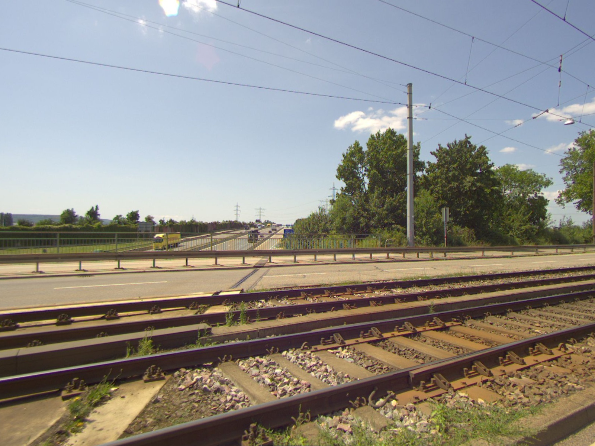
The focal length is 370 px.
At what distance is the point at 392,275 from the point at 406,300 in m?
5.67

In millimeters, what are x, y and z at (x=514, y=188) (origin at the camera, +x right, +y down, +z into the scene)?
(25006, -3796, 42591)

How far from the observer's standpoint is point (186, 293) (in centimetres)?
908

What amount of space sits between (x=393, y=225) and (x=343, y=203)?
15.0 ft

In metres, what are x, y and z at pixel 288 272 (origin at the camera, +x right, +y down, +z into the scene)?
(-0.35, 1.88, 14.33)

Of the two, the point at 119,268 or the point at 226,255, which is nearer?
the point at 119,268

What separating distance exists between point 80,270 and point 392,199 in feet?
80.8

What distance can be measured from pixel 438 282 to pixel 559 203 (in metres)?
61.2

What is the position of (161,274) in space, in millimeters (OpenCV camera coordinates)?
(-5144, 1867, 13745)

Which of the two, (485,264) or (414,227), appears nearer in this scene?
(485,264)

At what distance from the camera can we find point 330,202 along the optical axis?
1384 inches

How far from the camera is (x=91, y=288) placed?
31.9 ft

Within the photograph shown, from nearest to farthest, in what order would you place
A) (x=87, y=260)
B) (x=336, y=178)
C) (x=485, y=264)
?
(x=87, y=260), (x=485, y=264), (x=336, y=178)

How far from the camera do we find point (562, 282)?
1146 centimetres

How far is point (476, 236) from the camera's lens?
34.8 metres

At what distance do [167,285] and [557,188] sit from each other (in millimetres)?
65996

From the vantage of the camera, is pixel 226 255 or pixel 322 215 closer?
pixel 226 255

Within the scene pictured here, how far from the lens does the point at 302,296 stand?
8.02 m

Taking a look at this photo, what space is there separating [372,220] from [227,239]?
44.5 ft

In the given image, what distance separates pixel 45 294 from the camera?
881 centimetres

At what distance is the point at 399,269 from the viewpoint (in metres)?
15.9

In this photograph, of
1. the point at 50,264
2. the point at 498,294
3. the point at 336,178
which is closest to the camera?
the point at 498,294

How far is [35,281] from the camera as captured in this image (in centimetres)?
1181
